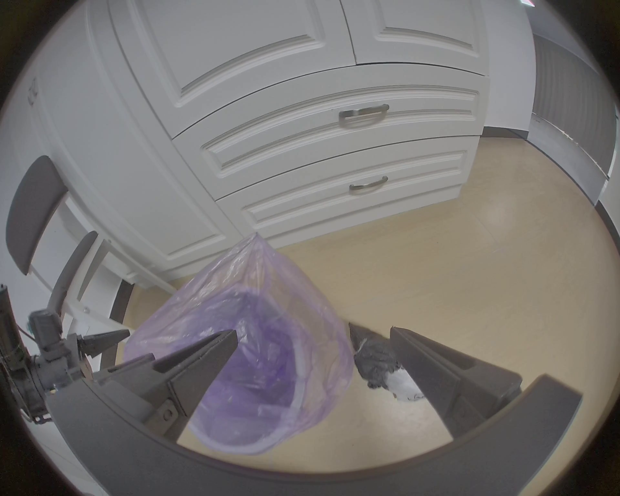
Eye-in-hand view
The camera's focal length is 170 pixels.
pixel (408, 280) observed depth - 41 cm.
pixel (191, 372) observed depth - 5 cm.
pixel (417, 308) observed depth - 36 cm.
